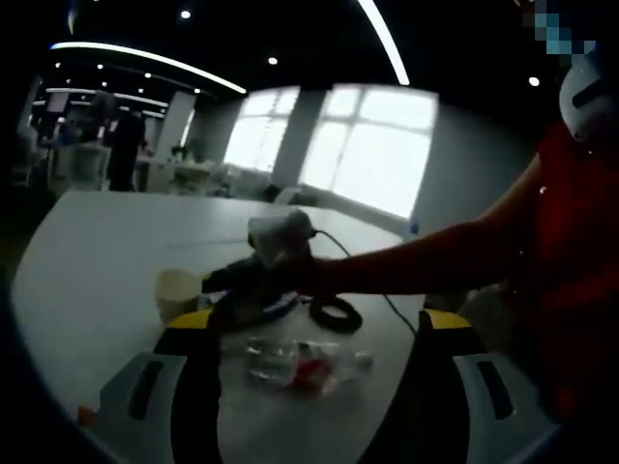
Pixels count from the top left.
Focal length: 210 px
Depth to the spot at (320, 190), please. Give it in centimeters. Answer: Estimated at 301.3 centimeters.
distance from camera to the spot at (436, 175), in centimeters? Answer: 209.8 centimeters.
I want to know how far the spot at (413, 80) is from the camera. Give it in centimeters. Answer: 213.0 centimeters from the camera.
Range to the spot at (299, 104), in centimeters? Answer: I'd say 318.7 centimeters.
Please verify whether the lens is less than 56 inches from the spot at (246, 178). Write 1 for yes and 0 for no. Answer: 0
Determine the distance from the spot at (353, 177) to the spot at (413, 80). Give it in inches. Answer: Estimated: 69.2 inches.
